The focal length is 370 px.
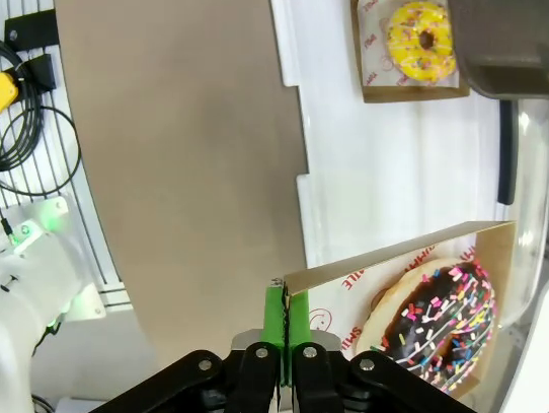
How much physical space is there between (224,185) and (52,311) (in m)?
0.339

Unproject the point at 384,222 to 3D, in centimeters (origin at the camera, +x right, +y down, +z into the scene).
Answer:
(14.0, 2.1, 45.4)

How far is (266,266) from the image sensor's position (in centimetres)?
46.3

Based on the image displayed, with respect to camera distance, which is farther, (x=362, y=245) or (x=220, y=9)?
(x=362, y=245)

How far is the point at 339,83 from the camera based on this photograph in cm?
39.1

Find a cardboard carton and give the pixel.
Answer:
[401, 254]

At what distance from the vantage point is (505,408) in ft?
2.375

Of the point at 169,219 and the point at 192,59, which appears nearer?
the point at 192,59

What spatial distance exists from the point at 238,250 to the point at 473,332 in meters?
0.321

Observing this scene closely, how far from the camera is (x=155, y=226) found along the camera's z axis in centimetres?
42.7

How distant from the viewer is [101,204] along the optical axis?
40.9cm

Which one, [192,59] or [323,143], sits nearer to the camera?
[192,59]

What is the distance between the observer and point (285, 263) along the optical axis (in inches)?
18.31

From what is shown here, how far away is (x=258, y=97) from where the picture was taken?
39.2cm

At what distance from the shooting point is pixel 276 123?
0.404 meters

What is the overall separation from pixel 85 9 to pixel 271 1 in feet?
0.686

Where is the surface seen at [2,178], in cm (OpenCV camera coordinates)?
(-46.6, -5.0, 50.6)

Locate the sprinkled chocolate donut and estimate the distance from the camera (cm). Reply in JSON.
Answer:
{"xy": [442, 315], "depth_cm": 15.9}

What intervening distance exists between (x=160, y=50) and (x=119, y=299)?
1.504 ft
